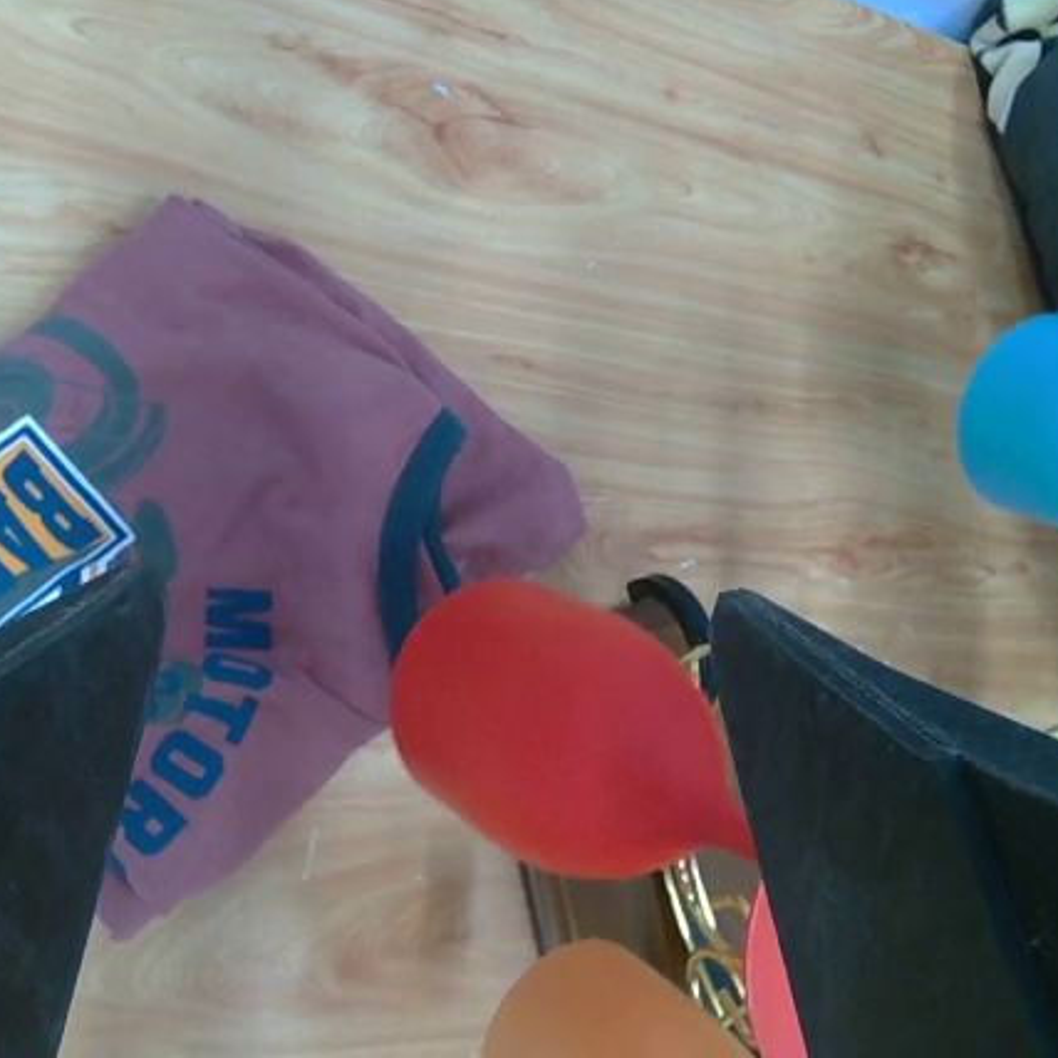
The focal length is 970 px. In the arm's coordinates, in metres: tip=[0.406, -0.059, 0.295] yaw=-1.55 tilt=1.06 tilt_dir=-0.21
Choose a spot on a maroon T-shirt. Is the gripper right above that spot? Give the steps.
Maroon T-shirt: at (273, 514)
Going straight down, the gripper lands at: (179, 598)
Gap right in the image: about 0.030 m
Gap up in the image: about 0.034 m
Image right, in the arm's axes = (cos(yaw), sin(yaw)) = (cos(-1.55), sin(-1.55)) = (0.021, -1.000)
Image up, in the arm's axes = (-sin(yaw), cos(yaw)) = (1.000, 0.021)
Move = gap right * image right + gap up * image up = 0.030 * (0.021, -1.000) + 0.034 * (1.000, 0.021) = (0.035, -0.029) m
New position = tip + move = (0.406, -0.059) + (0.035, -0.029) = (0.441, -0.088) m
Length of the move = sqrt(0.035^2 + (-0.029)^2) = 0.045 m
Lined up (within 0.02 m)? 0.045 >= 0.02, so no
